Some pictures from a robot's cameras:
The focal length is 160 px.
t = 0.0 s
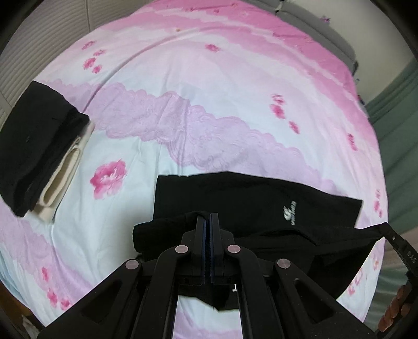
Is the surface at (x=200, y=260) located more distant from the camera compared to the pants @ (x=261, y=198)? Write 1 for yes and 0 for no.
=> 0
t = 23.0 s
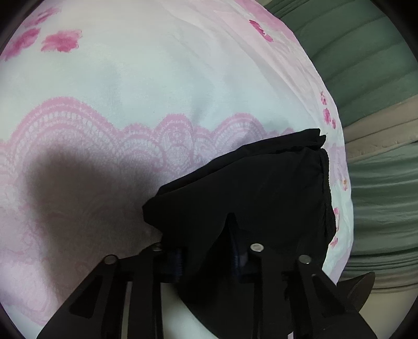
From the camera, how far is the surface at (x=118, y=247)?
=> 73mm.
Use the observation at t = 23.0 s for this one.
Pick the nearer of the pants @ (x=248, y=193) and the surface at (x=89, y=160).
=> The surface at (x=89, y=160).
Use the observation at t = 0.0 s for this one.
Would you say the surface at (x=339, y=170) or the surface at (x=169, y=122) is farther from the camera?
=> The surface at (x=339, y=170).
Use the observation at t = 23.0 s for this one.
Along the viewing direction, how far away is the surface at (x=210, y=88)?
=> 115mm.
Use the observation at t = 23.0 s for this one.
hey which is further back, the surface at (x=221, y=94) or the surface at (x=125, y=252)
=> The surface at (x=221, y=94).
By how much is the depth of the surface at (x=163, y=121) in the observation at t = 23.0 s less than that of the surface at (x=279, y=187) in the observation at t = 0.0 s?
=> 184mm.
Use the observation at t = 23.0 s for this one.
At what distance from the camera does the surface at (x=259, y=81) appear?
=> 156mm.
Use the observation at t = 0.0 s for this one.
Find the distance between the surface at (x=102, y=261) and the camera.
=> 193mm.
